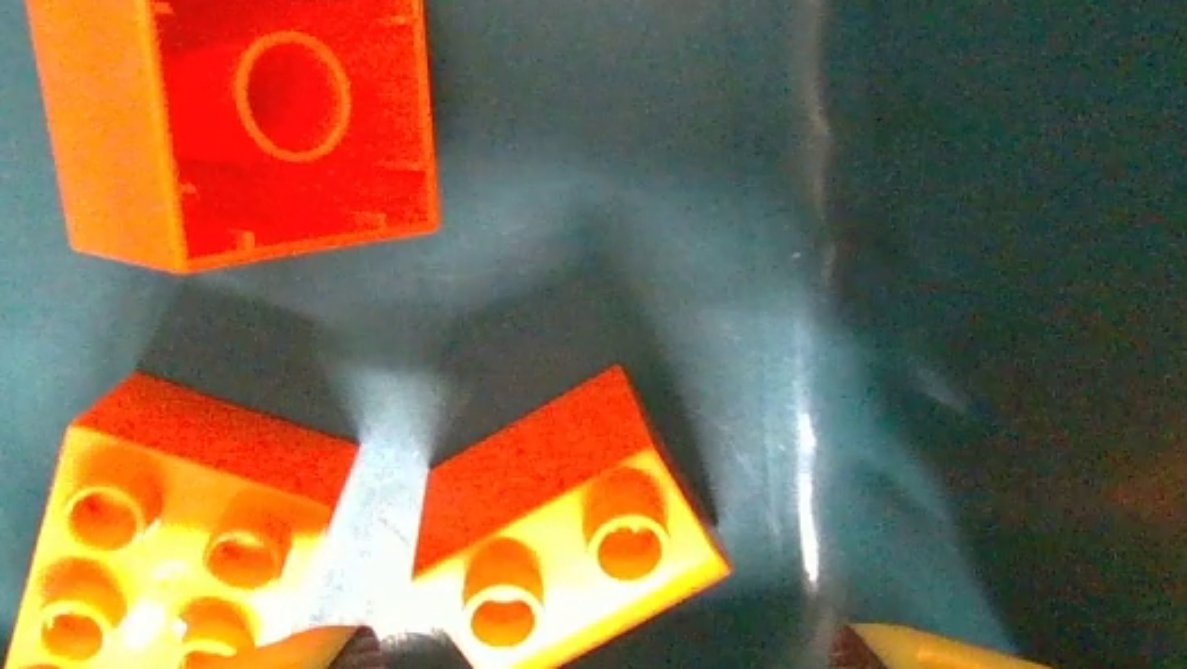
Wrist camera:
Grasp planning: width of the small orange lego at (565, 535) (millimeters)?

approx. 32 mm

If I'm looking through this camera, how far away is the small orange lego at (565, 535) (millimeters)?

approx. 101 mm

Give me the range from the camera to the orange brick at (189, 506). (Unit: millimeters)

approx. 104 mm

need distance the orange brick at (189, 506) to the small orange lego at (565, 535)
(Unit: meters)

approx. 0.045 m

